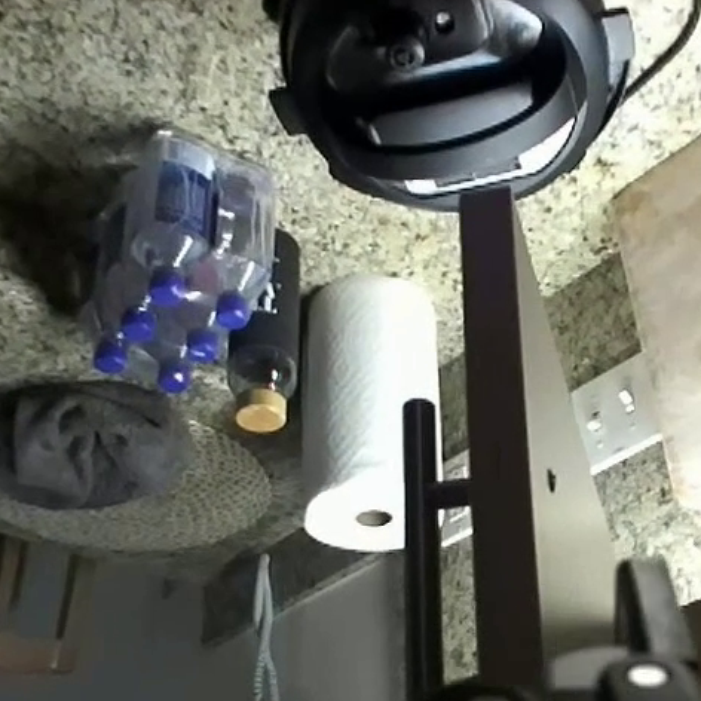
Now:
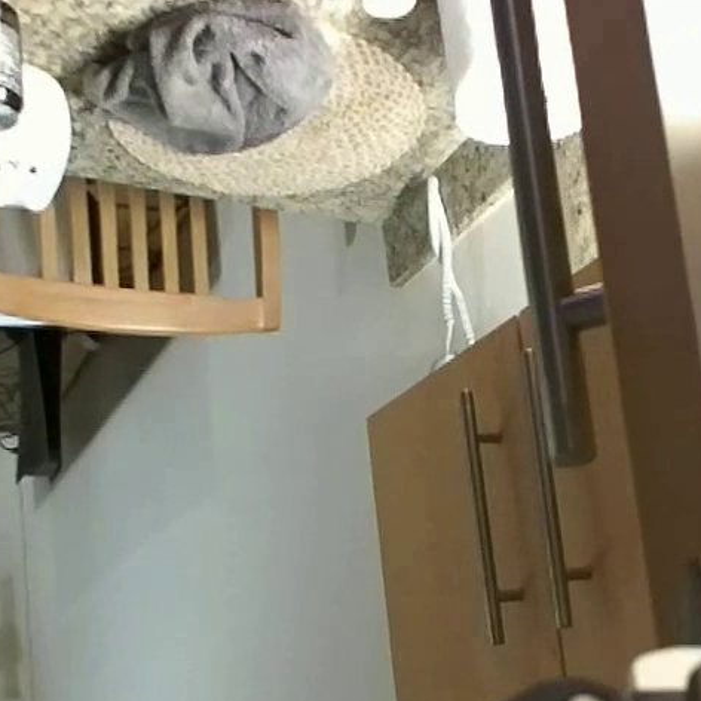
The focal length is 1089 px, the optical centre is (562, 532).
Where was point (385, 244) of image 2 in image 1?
[203, 606]
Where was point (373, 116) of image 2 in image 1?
[219, 496]
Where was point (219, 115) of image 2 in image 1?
[68, 479]
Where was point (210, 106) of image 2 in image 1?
[61, 471]
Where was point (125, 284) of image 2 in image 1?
out of view
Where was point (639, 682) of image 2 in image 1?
on the gripper
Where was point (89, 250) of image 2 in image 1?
out of view
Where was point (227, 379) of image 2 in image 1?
out of view
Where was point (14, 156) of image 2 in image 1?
out of view
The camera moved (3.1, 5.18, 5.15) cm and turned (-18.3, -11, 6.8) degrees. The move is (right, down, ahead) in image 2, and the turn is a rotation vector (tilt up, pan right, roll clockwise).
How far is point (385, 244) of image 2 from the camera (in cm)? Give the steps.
Same point in image 1: (203, 606)
Lens distortion: small
Without the rotation = (203, 606) rotated by (18.3, 11, -6.8) degrees = (409, 286)
Shift in y = 286 − 244 = 42 px
Pixels from centre = 286 − 532 = -246 px
Depth = (focal length × move down − pixels from centre × move ahead) ÷ shift = (1089 × 5.18 − (-246) × 5.15) ÷ 42 = (5641.02 − (-1266.9)) ÷ 42 = 6907.92 ÷ 42 = 164.5 cm
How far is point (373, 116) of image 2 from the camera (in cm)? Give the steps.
Same point in image 1: (219, 496)
Lens distortion: small
Without the rotation = (219, 496) rotated by (18.3, 11, -6.8) degrees = (404, 171)
Shift in y = 171 − 116 = 55 px
Pixels from centre = 171 − 532 = -361 px
Depth = (focal length × move down − pixels from centre × move ahead) ÷ shift = (1089 × 5.18 − (-361) × 5.15) ÷ 55 = (5641.02 − (-1859.15)) ÷ 55 = 7500.17 ÷ 55 = 136.4 cm
